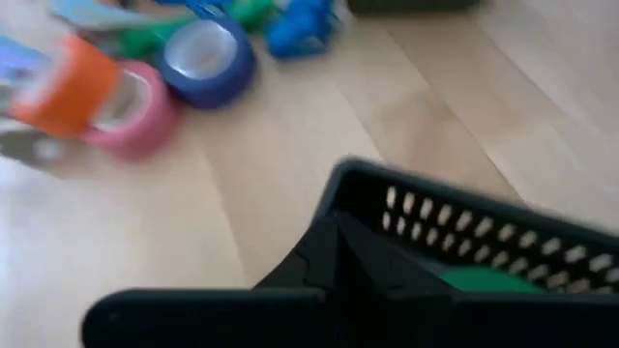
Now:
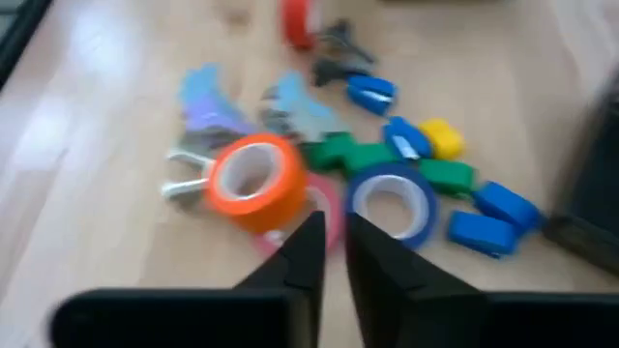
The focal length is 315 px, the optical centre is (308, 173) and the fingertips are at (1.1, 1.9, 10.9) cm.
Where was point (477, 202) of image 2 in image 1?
[282, 14]
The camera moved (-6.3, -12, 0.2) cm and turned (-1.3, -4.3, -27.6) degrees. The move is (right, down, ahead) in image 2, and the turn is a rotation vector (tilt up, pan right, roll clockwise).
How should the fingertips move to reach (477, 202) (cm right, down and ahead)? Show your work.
In image 1: (282, 14)
Lens distortion: small
Without the rotation = (282, 14) rotated by (1.3, 4.3, 27.6) degrees = (384, 16)
Disparity in y = 16 − 202 = -186 px
Pixels from centre = 16 − 173 = -157 px
Depth = (focal length × move down − pixels from centre × move ahead) ÷ disparity = (315 × (-12) − (-157) × 0.2) ÷ (-186) = (-3780 − (-31.4)) ÷ (-186) = -3748.6 ÷ (-186) = 20.2 cm
Right of the camera = (x − centre x) × depth ÷ focal length = (477 − 308) × 20.2 ÷ 315 = 10.8 cm
Down from the camera = (y − centre y) × depth ÷ focal length = (202 − 173) × 20.2 ÷ 315 = 1.9 cm
Offset = (right, down, depth) − fingertips = (10.8, 1.9, 20.2) − (1.1, 1.9, 10.9) = (9.7, 0.0, 9.3) cm
Between the fingers? no
